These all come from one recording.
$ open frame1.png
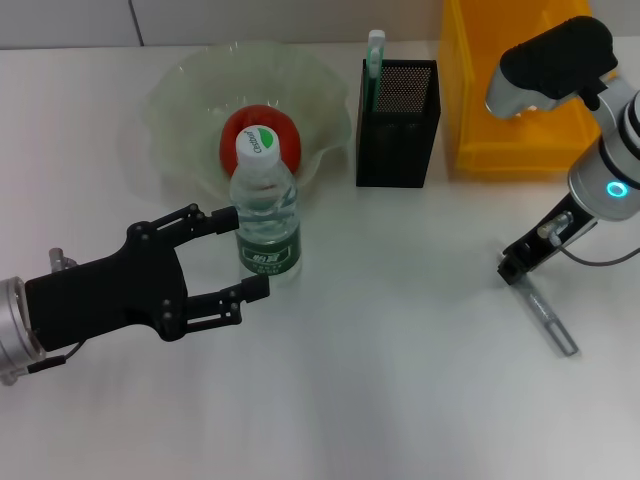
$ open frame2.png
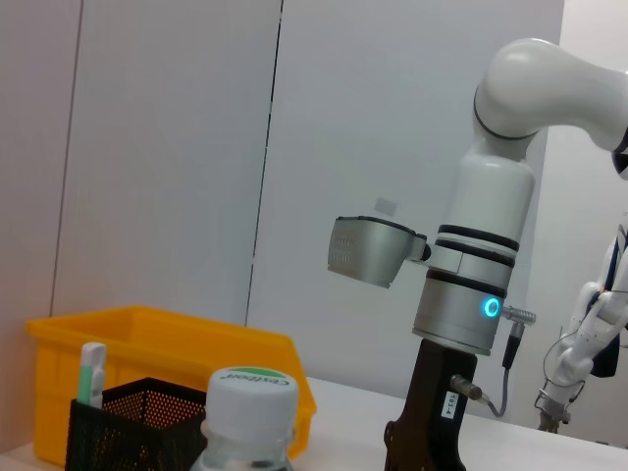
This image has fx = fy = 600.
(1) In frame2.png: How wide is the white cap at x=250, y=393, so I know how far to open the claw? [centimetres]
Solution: about 3.1 cm
